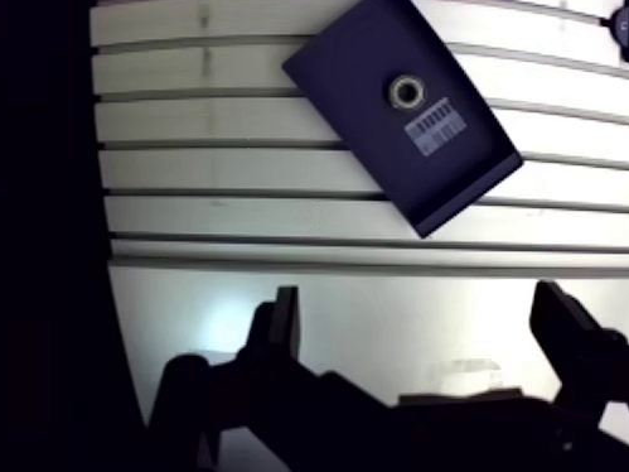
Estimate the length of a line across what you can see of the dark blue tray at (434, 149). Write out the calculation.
Physical size ≈ 12.9 cm
Opposite edges: (353, 151), (461, 67)
Size in the image = √((461 − 353)² + (151 − 67)²) = 137 px
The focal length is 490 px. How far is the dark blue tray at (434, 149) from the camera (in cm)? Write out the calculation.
Depth = focal length × physical size ÷ size in the image = 490 × 12.9 ÷ 137 = 46.1 cm
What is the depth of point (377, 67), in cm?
42.4
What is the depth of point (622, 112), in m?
0.436
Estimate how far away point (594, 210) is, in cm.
48.3
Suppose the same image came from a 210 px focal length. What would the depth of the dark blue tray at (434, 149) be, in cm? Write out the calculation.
Depth = focal length × physical size ÷ size in the image = 210 × 12.9 ÷ 137 = 19.8 cm
